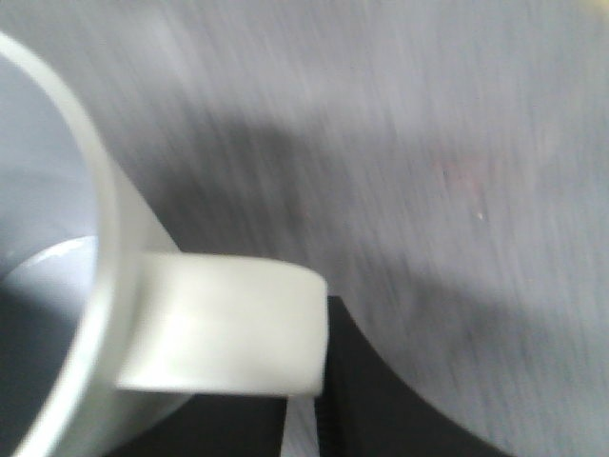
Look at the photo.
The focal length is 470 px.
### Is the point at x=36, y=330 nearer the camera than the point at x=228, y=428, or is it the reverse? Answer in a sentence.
The point at x=228, y=428 is closest.

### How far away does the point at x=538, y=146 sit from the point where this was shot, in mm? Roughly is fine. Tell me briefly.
226 millimetres.

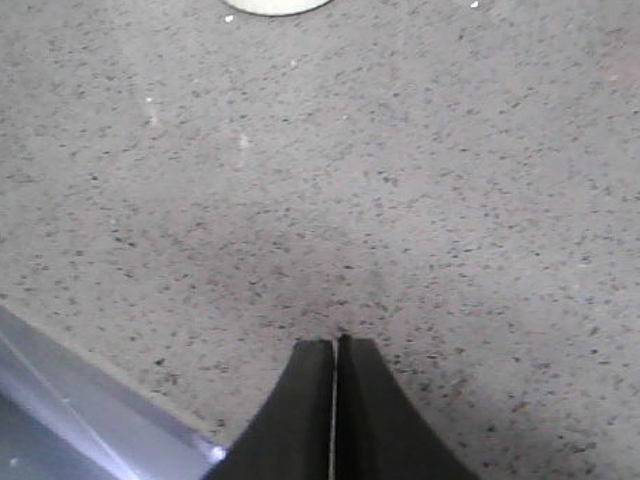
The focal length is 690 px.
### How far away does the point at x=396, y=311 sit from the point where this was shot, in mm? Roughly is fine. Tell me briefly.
241 millimetres.

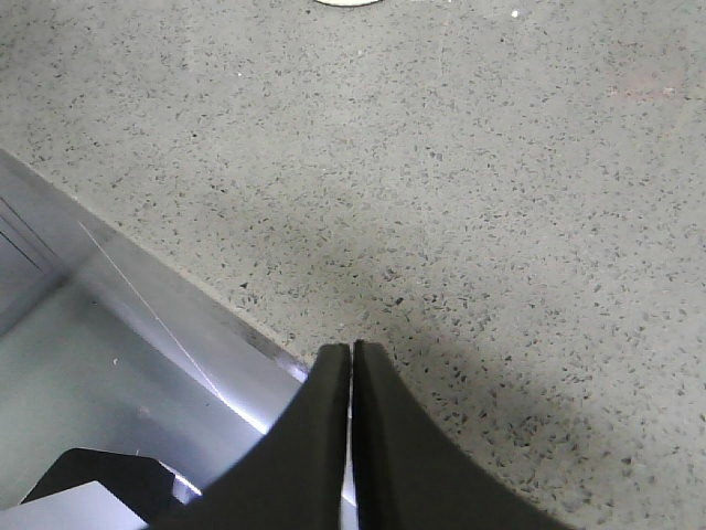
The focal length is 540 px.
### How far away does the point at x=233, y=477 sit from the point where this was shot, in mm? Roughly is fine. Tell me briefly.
67 millimetres.

